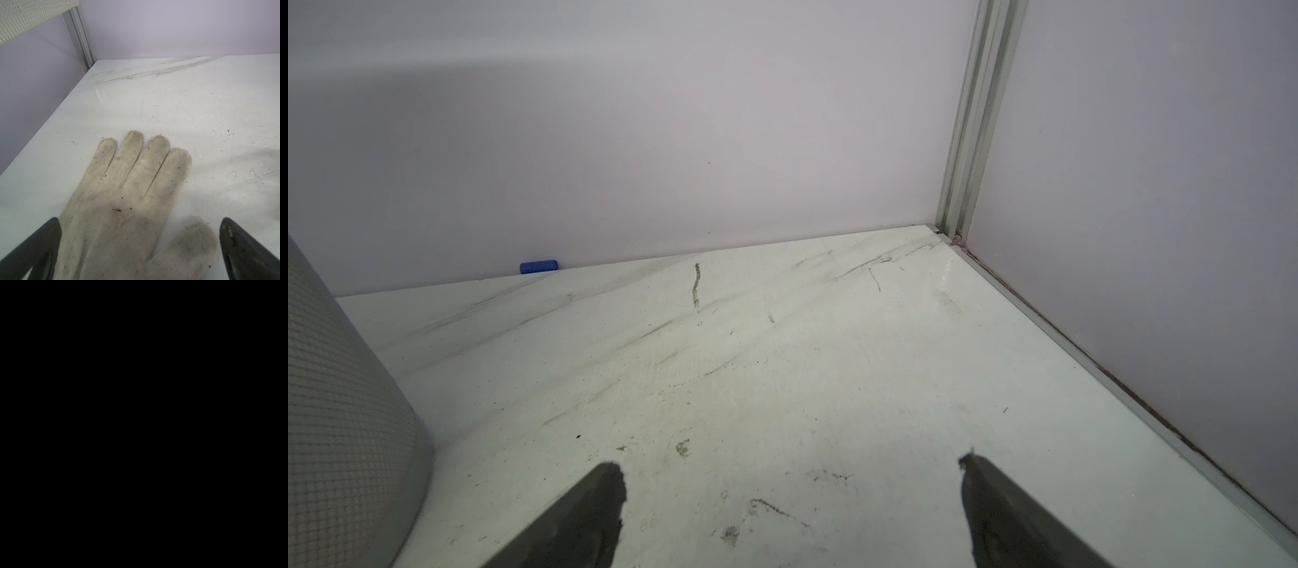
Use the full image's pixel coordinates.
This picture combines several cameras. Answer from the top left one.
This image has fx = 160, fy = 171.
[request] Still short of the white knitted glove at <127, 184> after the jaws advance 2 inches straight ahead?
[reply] yep
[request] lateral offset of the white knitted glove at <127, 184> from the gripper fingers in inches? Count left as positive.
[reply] 0.5
